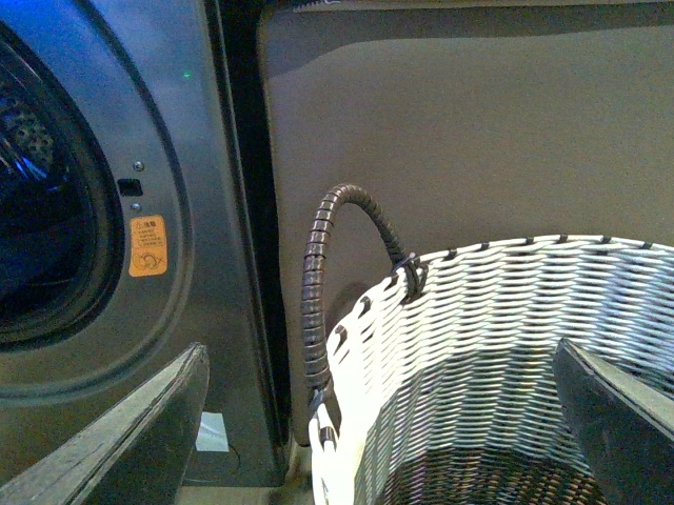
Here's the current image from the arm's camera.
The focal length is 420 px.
Report fingertip-to-woven basket at (495, 315) range.
Answer: 320 mm
distance left right from fingers to the washing machine at (212, 159)?
Answer: 112 mm to the left
The dark wrapped handle at (317, 273): left or right of the hand?
Answer: Left
What's the remaining forward stroke to the washing machine at (212, 159)?
Answer: 262 mm
